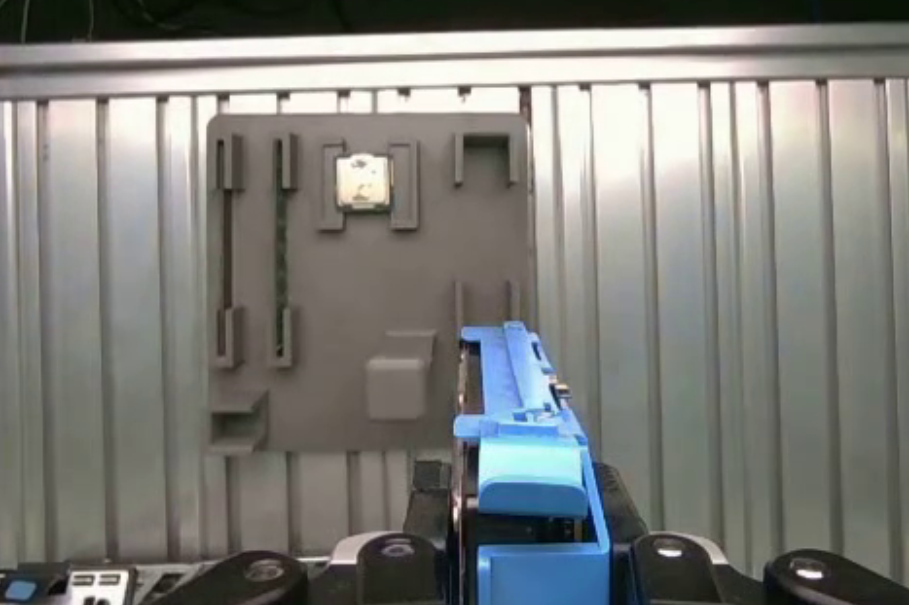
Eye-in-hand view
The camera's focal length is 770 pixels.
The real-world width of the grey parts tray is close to twenty centimetres.
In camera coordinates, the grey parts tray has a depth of forty-nine centimetres.
